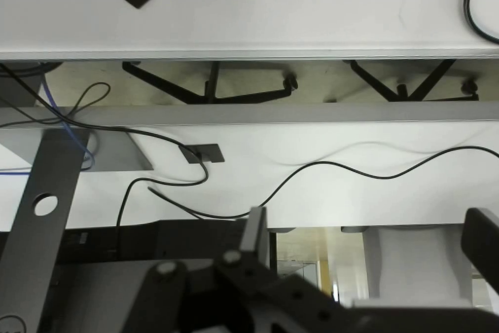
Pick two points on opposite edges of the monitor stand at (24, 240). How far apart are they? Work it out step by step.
Real span ~ 8.4 cm
Edge pixels: (7, 236), (58, 250)
Apparent span = sqrt((58 - 7)**2 + (250 - 236)**2) = 53 px
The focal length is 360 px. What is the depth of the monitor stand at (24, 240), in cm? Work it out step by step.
Depth = focal length * real span / apparent span = 360 * 8.4 / 53 = 57.1 cm
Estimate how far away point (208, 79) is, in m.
1.52
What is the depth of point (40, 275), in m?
0.53
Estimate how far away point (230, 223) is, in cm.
70.4
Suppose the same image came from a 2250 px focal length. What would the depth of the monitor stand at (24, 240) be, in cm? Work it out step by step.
Depth = focal length * real span / apparent span = 2250 * 8.4 / 53 = 356.6 cm
